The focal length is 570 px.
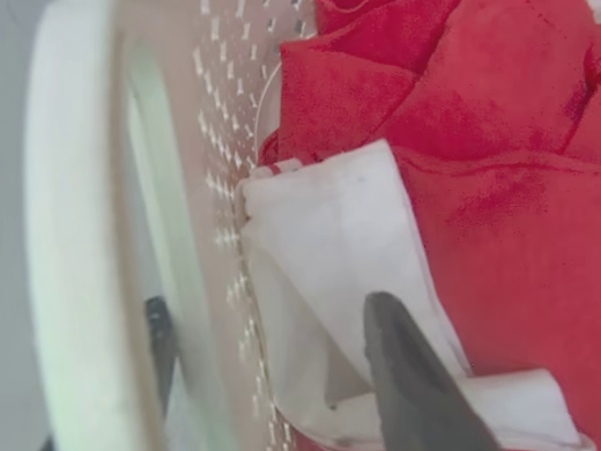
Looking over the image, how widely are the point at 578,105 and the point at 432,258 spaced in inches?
2.86

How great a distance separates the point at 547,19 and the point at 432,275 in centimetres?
9.6

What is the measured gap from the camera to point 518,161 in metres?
0.162

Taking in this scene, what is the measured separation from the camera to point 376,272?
162 millimetres

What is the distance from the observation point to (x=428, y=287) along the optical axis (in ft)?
0.524

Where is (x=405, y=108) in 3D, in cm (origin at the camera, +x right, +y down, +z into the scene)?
(3.3, -3.7, 18.6)

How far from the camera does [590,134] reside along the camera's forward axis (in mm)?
174

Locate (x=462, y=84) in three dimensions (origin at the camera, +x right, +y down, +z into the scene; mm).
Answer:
(50, -43, 180)

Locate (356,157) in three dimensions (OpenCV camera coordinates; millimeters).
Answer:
(16, -20, 168)

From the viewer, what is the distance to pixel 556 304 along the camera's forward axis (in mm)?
153

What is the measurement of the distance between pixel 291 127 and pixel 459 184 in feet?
0.219

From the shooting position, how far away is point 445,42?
0.185m

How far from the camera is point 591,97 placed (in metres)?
0.182

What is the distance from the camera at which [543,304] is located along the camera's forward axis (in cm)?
15.4

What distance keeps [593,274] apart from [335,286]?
0.069m

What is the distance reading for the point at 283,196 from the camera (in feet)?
0.563
